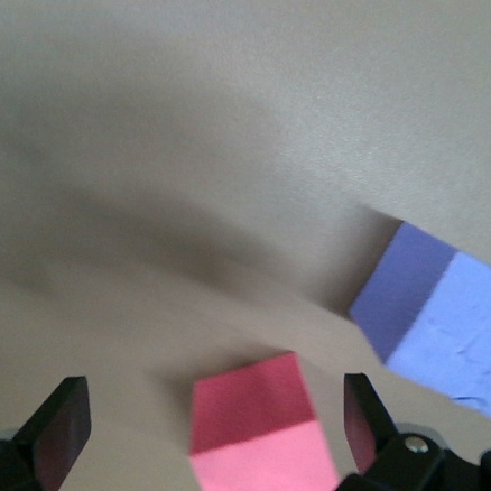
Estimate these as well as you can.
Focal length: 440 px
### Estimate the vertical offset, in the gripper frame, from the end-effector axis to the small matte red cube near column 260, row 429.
1.4 in down.

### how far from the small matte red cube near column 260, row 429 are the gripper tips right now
1.9 in.

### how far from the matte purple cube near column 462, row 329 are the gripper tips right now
4.1 in.

